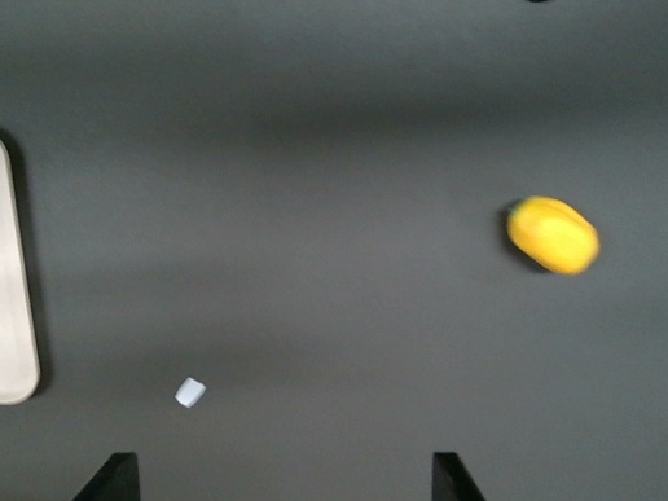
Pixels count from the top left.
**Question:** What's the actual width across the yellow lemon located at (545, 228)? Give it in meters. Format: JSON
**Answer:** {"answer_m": 0.052}

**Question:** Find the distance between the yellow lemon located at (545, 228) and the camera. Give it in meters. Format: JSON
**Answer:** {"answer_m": 0.419}

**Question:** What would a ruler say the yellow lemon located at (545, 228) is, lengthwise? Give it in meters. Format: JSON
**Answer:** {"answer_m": 0.081}

